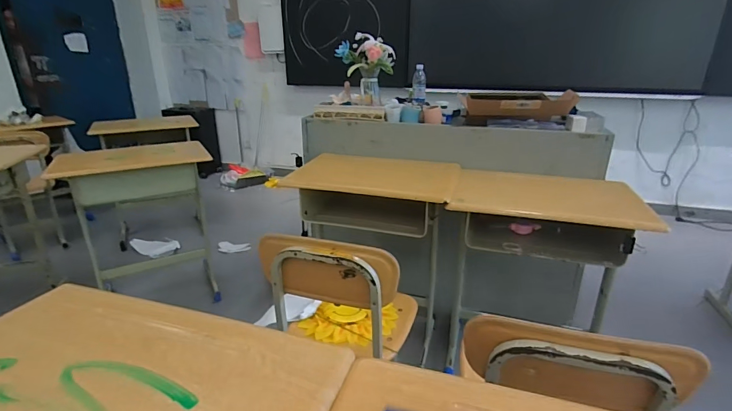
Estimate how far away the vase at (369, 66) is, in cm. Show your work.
Endpoints: (364, 32), (364, 104)
True size ≈ 30.6 cm
Size in pixels = 104 − 32 = 72 px
Focal length ≈ 390 px
Depth = focal length × true size / size in pixels = 390 × 30.6 / 72 = 165.8 cm
